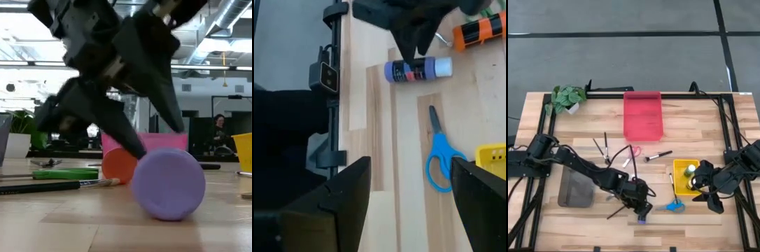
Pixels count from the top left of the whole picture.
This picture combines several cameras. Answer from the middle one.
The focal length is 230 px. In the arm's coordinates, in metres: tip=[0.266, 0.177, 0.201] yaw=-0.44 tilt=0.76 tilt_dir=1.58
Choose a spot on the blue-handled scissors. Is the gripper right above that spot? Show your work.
Blue-handled scissors: at (439, 155)
Spot straight below the gripper: (460, 186)
Gap right in the image ≈ -0.024 m
Gap up in the image ≈ 0.041 m
Image right, in the arm's axes = (cos(yaw), sin(yaw)) = (cos(-0.44), sin(-0.44)) = (0.905, -0.426)
Image up, in the arm's axes = (-sin(yaw), cos(yaw)) = (0.426, 0.905)
Move = gap right × image right + gap up × image up = -0.024 × (0.905, -0.426) + 0.041 × (0.426, 0.905) = (-0.004, 0.047) m
New position = tip + move = (0.266, 0.177) + (-0.004, 0.047) = (0.262, 0.224) m
Distance to move = √((-0.004)² + 0.047²) = 0.047 m
Lined up (within 0.02 m)? 0.047 ≥ 0.02, so no
